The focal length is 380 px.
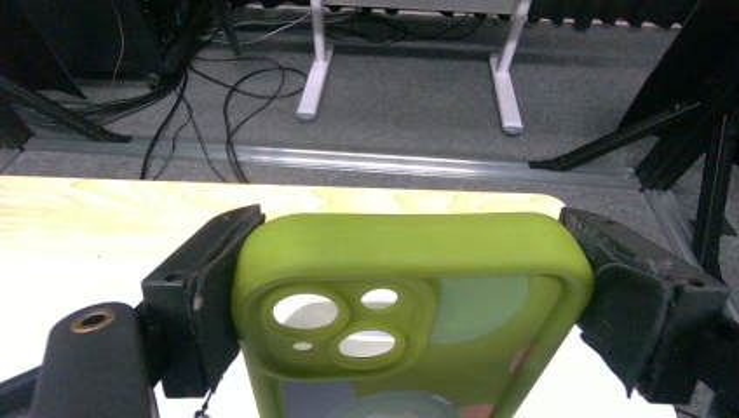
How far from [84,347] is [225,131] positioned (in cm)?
140.4

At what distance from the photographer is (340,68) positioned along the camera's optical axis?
1.60m

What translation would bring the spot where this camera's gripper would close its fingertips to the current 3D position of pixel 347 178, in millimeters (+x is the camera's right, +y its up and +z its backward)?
(-76, 101, -1109)

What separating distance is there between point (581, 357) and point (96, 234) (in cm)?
39.9

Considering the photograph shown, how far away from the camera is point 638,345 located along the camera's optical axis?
68 mm

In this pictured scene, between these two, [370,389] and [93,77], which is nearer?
[370,389]

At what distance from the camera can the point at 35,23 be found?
1.09 metres

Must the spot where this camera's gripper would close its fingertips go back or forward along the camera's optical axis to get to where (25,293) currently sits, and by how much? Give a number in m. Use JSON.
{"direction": "forward", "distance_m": 0.162}

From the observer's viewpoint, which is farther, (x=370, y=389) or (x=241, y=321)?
(x=370, y=389)

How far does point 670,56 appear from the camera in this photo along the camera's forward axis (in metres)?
0.94

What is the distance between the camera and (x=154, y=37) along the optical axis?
4.391ft

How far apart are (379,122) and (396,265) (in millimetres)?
1367

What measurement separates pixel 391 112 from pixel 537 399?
129.1 centimetres

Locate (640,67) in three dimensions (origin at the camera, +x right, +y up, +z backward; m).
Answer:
(1.211, 0.628, -1.674)

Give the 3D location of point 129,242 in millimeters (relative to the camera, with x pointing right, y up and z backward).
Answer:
(-207, -30, -326)

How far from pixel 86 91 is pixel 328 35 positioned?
39.81 inches

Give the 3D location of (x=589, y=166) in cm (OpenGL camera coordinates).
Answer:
(75.4, 14.2, -128.3)

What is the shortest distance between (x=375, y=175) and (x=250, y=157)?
42.5 centimetres

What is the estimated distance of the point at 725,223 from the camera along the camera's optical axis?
1.16 metres

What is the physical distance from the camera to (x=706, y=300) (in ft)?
0.20

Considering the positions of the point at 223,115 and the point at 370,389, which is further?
the point at 223,115

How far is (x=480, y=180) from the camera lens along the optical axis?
48.26 inches

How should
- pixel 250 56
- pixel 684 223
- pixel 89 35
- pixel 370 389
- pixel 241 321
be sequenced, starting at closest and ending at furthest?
pixel 241 321 → pixel 370 389 → pixel 684 223 → pixel 89 35 → pixel 250 56

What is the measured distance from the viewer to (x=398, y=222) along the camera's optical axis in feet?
0.25

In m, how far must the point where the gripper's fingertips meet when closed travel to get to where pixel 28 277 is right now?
0.32

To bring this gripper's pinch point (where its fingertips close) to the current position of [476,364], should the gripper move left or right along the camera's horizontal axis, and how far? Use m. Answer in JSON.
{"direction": "right", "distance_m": 0.018}

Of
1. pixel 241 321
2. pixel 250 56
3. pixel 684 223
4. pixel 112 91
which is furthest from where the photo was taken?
pixel 250 56
